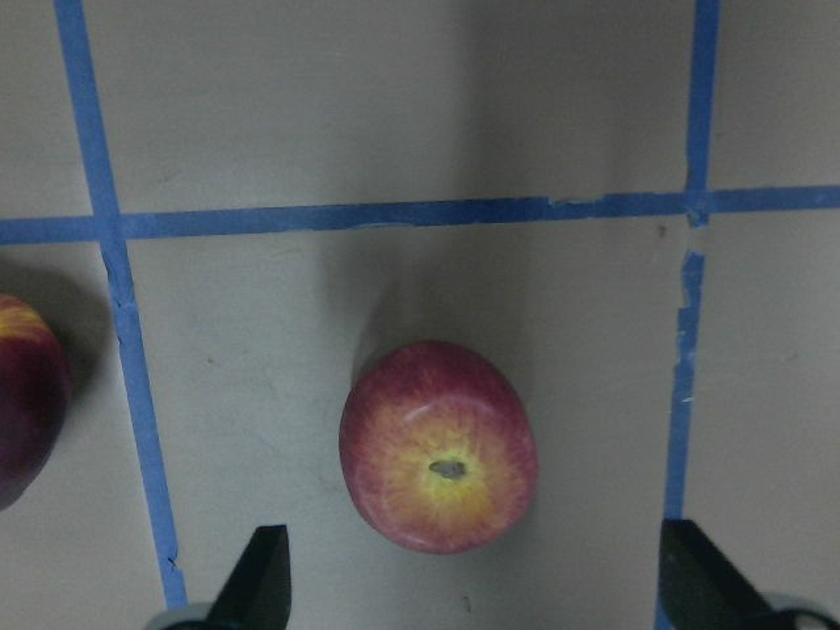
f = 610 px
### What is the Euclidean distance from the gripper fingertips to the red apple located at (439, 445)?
About 5.3 cm

